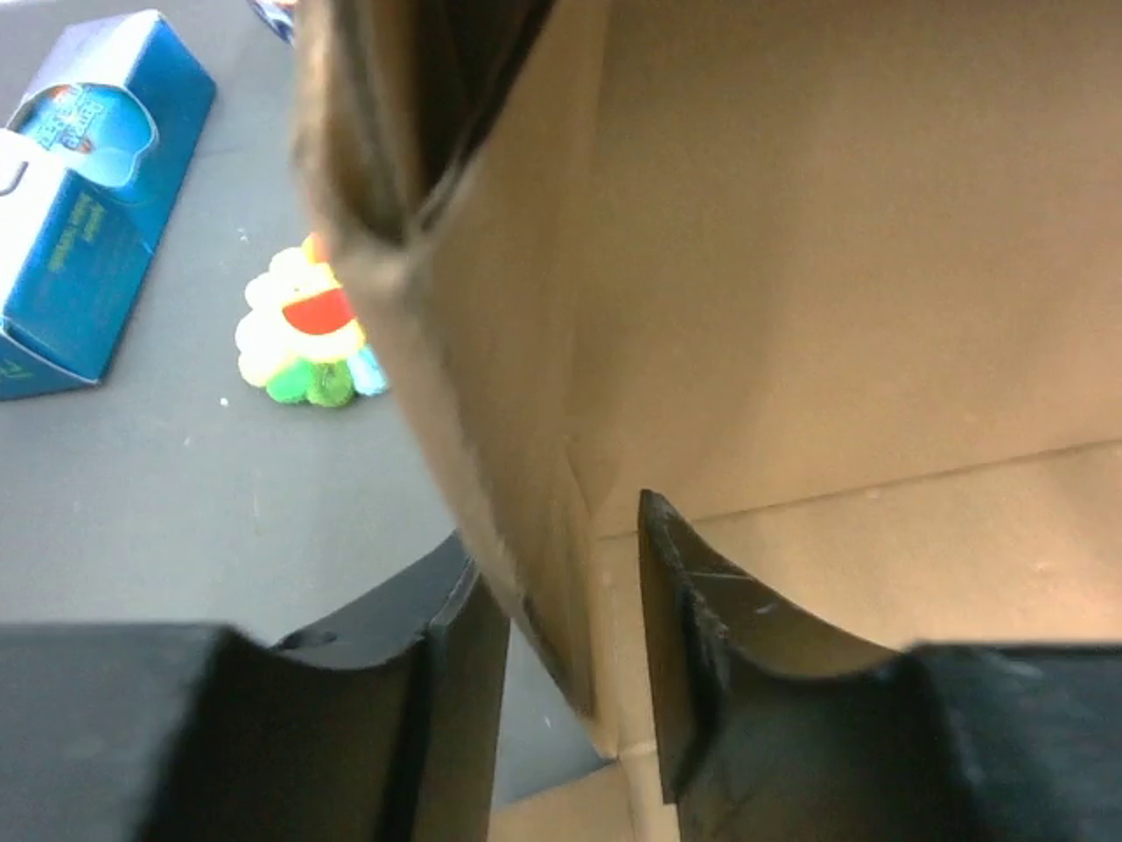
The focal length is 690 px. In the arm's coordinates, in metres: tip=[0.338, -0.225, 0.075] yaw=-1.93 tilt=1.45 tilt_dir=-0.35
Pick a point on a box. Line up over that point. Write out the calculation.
Box: at (99, 139)
Going straight down, the gripper lands at: (591, 597)
Offset right in the picture ~ -0.199 m
Offset up in the picture ~ 0.181 m
Picture right, in the arm's axes = (cos(yaw), sin(yaw)) = (cos(-1.93), sin(-1.93)) = (-0.352, -0.936)
Picture up, in the arm's axes = (-sin(yaw), cos(yaw)) = (0.936, -0.352)
Move = offset right * picture right + offset up * picture up = -0.199 * (-0.352, -0.936) + 0.181 * (0.936, -0.352) = (0.239, 0.123) m
New position = tip + move = (0.338, -0.225) + (0.239, 0.123) = (0.577, -0.102) m
Distance to move = sqrt(0.239**2 + 0.123**2) = 0.269 m
Lined up already (within 0.02 m)? 0.269 >= 0.02, so no
